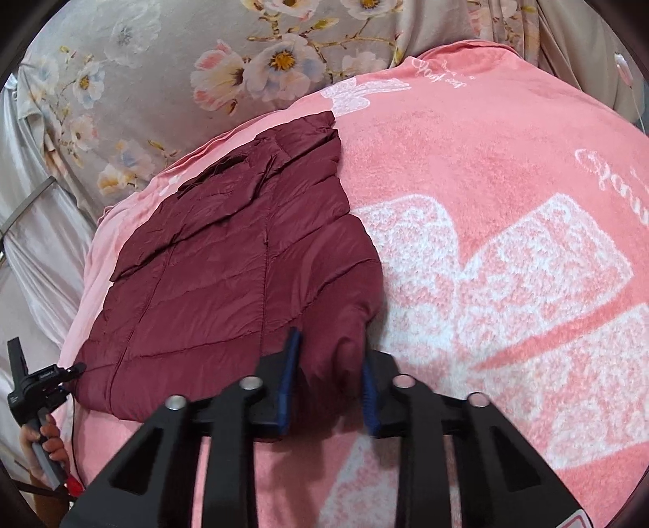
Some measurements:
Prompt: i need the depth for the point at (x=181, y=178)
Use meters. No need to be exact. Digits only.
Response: 0.65

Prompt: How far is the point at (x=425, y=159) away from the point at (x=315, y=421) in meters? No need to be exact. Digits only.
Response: 0.23

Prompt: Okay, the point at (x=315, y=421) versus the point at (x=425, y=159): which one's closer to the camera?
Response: point at (x=315, y=421)

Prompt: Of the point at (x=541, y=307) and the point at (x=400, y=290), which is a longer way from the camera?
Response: point at (x=400, y=290)

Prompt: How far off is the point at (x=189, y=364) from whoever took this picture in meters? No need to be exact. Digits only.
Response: 0.16

